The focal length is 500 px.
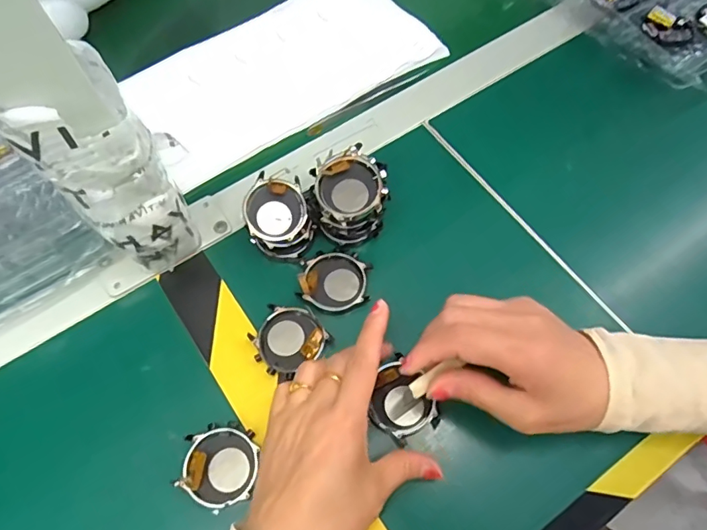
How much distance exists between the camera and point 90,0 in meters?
0.487

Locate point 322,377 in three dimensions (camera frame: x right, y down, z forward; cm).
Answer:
(-1.8, 6.6, 29.4)

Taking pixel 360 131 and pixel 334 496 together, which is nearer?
pixel 334 496

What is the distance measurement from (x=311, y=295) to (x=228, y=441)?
108 mm

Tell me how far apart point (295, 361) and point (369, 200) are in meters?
0.119

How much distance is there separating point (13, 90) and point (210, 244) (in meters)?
0.178

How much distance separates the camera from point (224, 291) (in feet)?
1.186

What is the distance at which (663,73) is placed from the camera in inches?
17.41

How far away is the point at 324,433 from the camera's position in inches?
10.19

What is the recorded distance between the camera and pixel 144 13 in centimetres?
56.0

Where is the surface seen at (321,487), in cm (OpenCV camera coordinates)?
(-1.6, 11.1, 24.7)

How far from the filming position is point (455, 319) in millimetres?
279

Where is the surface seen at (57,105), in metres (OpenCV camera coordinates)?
(-0.136, -0.073, 0.228)

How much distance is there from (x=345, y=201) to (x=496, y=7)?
0.371 metres

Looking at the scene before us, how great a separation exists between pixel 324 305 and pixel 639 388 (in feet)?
0.647

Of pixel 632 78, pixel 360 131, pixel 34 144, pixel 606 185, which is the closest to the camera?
pixel 34 144

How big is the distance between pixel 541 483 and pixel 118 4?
0.589 m

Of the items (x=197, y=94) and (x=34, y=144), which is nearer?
(x=34, y=144)

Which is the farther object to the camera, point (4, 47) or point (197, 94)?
point (197, 94)

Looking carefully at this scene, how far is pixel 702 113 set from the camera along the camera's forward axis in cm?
46.3

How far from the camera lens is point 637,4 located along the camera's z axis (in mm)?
464

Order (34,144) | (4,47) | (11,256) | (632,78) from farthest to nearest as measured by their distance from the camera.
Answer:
(632,78) → (11,256) → (34,144) → (4,47)

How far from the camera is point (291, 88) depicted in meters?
0.452
